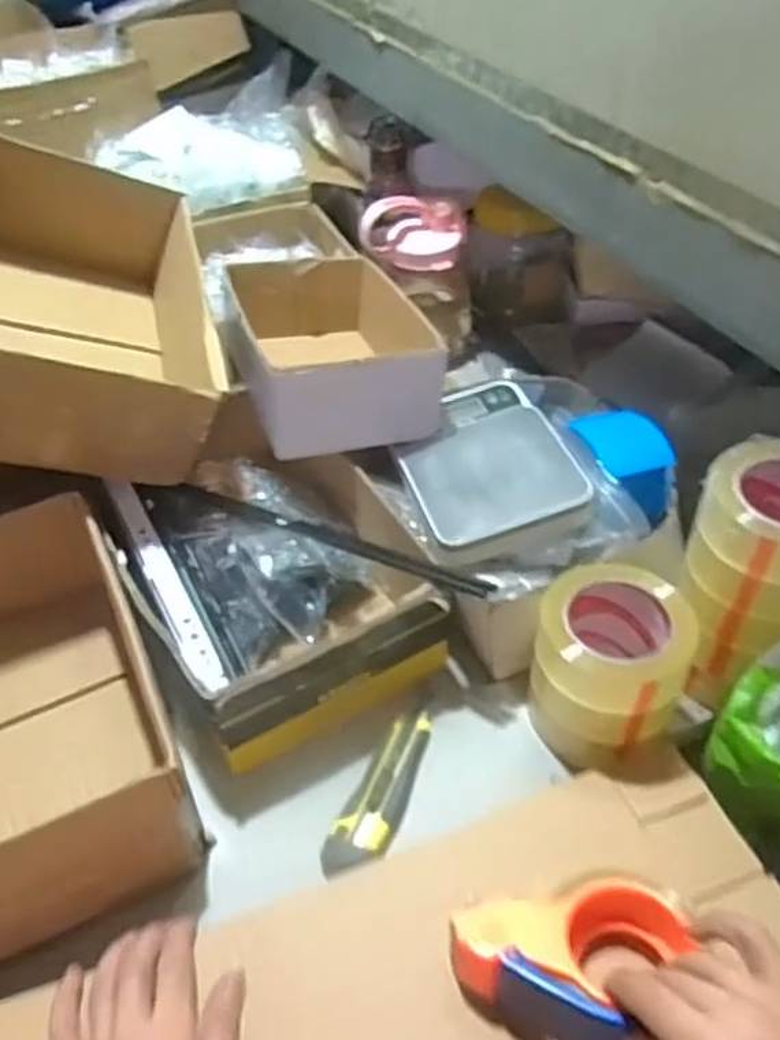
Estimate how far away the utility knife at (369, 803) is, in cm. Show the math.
Edges: (427, 711), (328, 877)
True size parallel to the image plane: about 14.9 cm
Size in pixels = sqrt((427 - 328)^2 + (877 - 711)^2) = 193 px
Focal length: about 830 px
Depth = focal length * true size / size in pixels = 830 * 14.9 / 193 = 64.1 cm
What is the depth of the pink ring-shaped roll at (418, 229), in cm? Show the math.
Edges: (357, 233), (466, 233)
True size parallel to the image plane: about 13.0 cm
Size in pixels = 466 - 357 = 109 px
Depth = focal length * true size / size in pixels = 830 * 13.0 / 109 = 99.0 cm
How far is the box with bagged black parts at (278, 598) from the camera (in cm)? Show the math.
Edges: (104, 482), (255, 768)
True size parallel to the image plane: about 29.4 cm
Size in pixels = sqrt((255 - 104)^2 + (768 - 482)^2) = 323 px
Depth = focal length * true size / size in pixels = 830 * 29.4 / 323 = 75.5 cm
